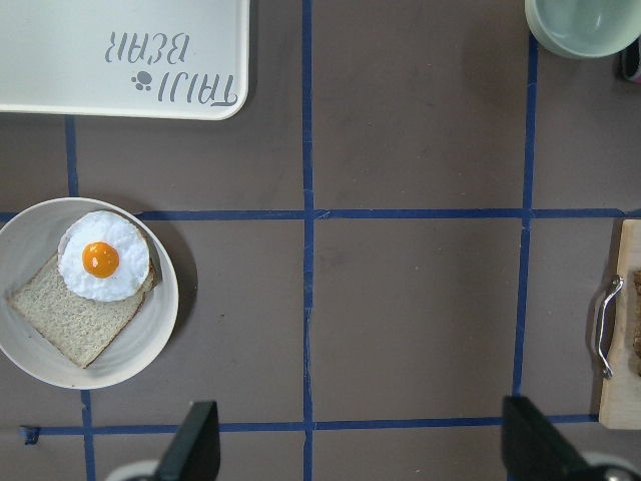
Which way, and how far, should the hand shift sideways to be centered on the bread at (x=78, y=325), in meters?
left 0.267 m

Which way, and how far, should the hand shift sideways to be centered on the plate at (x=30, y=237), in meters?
left 0.312 m

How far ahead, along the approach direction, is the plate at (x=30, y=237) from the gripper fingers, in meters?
0.319 m

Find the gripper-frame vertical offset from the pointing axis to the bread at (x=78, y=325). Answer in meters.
down 0.066 m

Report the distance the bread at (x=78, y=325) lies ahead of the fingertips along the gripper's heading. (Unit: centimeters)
31.7 cm

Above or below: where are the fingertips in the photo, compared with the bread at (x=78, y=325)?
below

